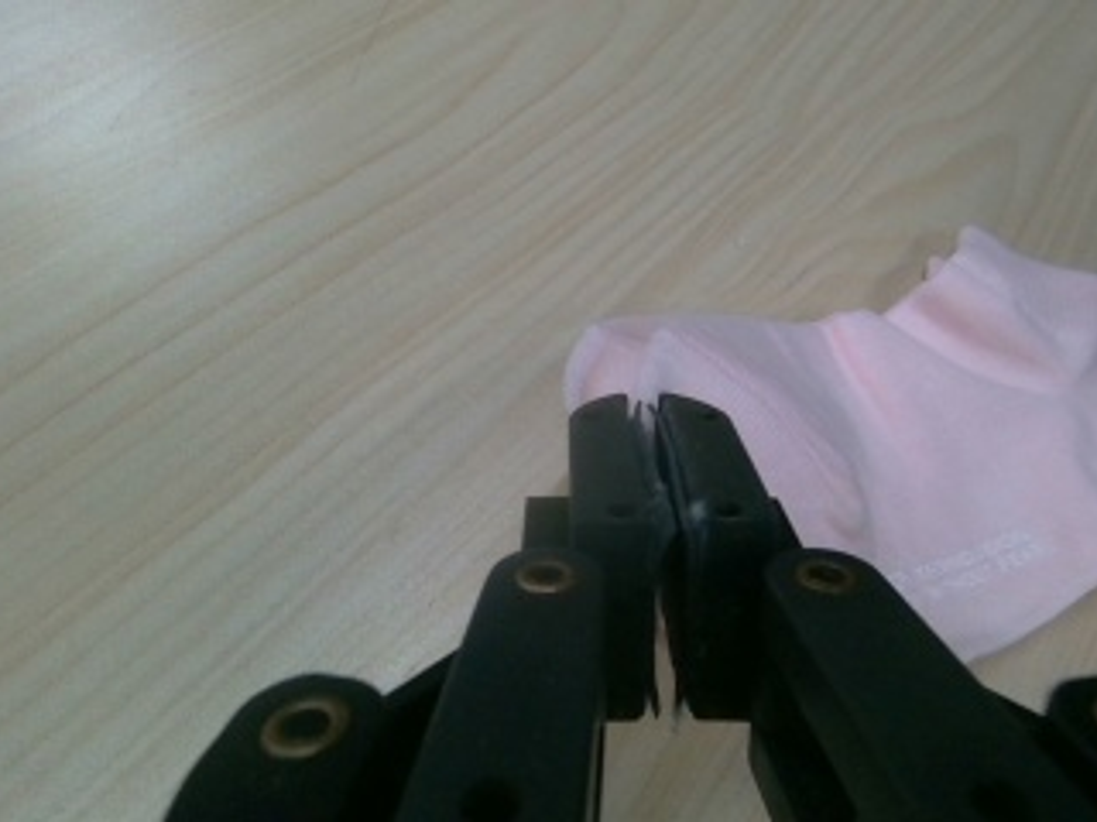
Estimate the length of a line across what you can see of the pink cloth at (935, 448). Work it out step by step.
Actual size ≈ 8.5 cm
Edge pixels: (899, 304), (987, 652)
Size in pixels = √((987 - 899)² + (652 - 304)²) = 359 px
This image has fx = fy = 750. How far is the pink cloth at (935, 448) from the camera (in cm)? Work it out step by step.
Distance from the camera = focal length · actual size / size in pixels = 750 · 8.5 / 359 = 17.8 cm
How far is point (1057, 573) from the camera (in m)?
0.161
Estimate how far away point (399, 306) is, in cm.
17.5
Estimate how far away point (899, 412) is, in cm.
17.5
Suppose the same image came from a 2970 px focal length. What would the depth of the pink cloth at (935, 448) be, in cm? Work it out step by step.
Distance from the camera = focal length · actual size / size in pixels = 2970 · 8.5 / 359 = 70.3 cm
